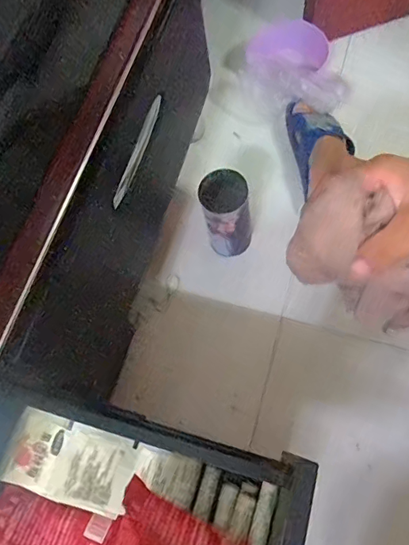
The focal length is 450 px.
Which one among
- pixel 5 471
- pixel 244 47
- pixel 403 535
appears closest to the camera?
pixel 5 471

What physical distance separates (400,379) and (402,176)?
0.43 m

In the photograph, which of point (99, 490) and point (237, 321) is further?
point (237, 321)

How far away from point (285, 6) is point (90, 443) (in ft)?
3.60

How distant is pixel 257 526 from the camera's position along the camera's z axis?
0.42 metres

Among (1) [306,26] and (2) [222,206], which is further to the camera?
(1) [306,26]

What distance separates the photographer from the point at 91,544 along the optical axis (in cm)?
44.4

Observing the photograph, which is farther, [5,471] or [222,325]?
[222,325]

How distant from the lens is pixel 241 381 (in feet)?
2.11

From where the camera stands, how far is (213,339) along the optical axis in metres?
0.67

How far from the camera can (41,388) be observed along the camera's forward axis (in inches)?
17.10

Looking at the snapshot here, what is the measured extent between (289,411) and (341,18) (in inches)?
31.60

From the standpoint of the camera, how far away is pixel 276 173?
2.579 ft

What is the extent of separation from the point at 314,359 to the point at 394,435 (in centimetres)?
14.4

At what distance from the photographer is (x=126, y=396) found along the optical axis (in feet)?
2.12

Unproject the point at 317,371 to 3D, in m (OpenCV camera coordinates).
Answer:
(0.164, 0.144, 0.643)

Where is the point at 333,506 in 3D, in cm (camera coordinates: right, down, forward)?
(16.9, 30.5, 58.2)

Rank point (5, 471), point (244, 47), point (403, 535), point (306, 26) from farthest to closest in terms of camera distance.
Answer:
point (244, 47) > point (306, 26) > point (403, 535) > point (5, 471)

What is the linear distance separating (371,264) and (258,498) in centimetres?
26.9

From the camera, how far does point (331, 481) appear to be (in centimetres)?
59.2

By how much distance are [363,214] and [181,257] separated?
1.510 feet

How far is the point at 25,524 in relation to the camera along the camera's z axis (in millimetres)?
458

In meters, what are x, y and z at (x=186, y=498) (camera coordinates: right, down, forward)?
(-0.018, 0.228, 0.457)
